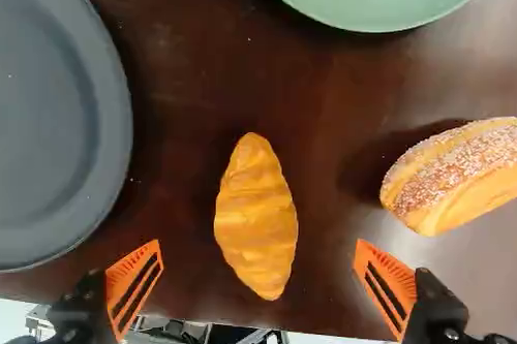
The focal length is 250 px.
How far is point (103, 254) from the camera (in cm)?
22.3
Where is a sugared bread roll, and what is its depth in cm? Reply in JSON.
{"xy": [477, 165], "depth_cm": 16.7}
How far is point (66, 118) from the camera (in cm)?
19.0
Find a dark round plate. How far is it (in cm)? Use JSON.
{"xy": [26, 134], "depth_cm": 19.1}
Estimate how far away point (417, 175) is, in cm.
18.5
